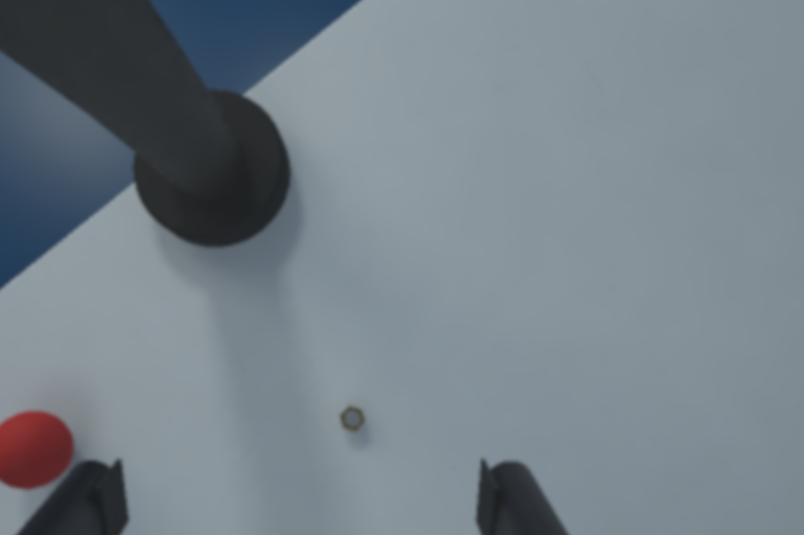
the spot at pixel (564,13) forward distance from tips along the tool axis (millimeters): 240
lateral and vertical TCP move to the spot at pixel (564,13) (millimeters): 144 right; 168 up
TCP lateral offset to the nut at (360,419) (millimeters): 21 right
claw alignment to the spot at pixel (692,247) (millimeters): 208 right; 38 up
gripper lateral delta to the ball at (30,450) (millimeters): 151 left
